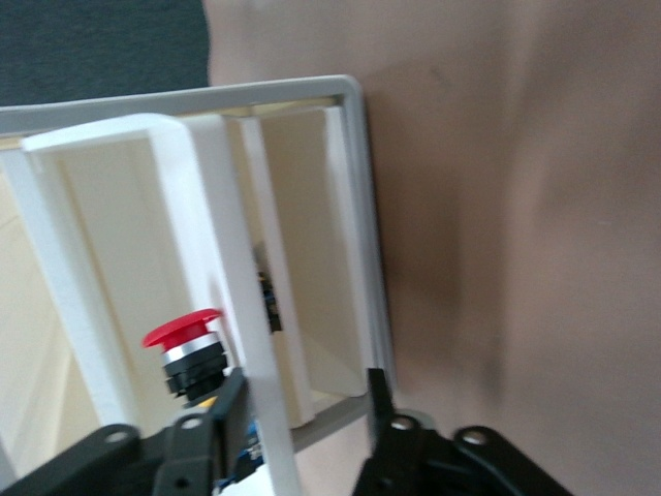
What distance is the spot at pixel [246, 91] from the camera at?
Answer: 25.6 centimeters or so.
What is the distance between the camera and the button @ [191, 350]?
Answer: About 16.4 centimeters.
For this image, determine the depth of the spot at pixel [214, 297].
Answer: 17.8 centimeters.
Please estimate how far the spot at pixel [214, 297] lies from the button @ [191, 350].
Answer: Close to 2.5 centimeters.
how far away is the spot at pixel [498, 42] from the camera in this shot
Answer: It's 19.6 centimeters away.
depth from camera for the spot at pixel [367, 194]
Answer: Roughly 31.7 centimeters.
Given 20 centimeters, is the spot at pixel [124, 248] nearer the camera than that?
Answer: No
